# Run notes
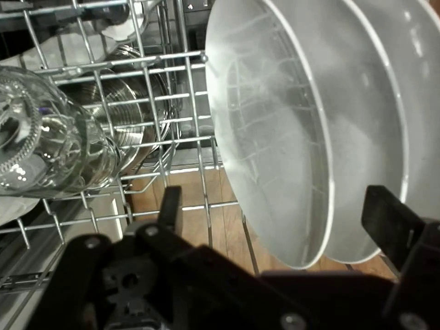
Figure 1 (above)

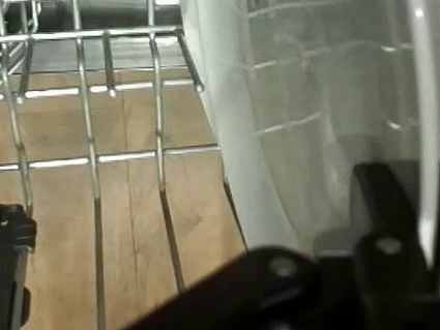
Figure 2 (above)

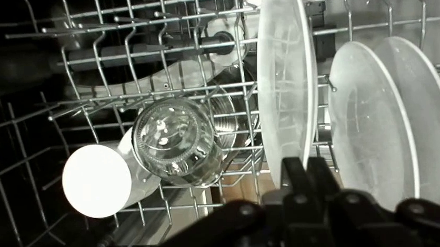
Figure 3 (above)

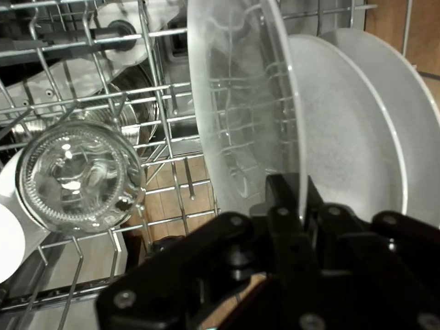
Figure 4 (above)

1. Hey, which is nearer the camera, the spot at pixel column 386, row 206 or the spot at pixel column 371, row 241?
the spot at pixel column 371, row 241
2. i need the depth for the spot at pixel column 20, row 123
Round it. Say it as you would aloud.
thirty-two centimetres
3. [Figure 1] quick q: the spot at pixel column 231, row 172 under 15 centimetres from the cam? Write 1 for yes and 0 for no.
0
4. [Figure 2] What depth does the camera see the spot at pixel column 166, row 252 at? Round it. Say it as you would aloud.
one hundred twenty centimetres
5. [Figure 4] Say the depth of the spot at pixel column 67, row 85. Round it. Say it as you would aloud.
thirty-five centimetres
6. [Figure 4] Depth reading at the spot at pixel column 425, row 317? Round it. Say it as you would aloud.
seven centimetres
